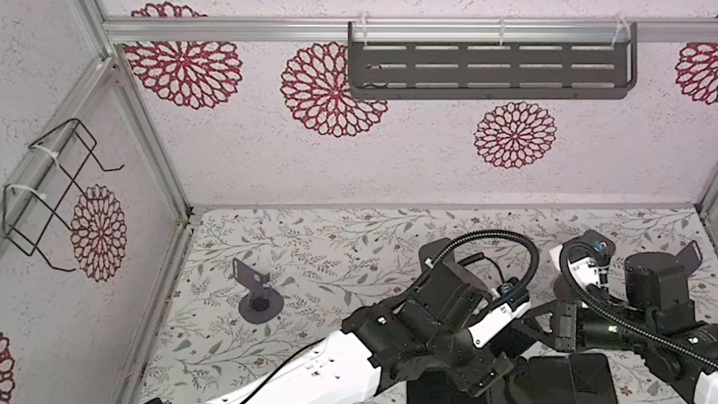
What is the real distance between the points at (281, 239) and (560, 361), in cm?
62.6
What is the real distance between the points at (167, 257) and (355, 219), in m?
0.421
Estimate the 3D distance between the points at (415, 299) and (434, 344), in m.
0.057
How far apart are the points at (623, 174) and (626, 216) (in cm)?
9.5
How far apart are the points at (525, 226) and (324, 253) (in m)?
0.441
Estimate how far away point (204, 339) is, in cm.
102.7
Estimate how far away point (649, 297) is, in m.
0.632
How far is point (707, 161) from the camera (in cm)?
120.1
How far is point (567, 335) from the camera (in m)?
0.680
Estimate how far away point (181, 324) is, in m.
1.046
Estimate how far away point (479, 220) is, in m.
1.226
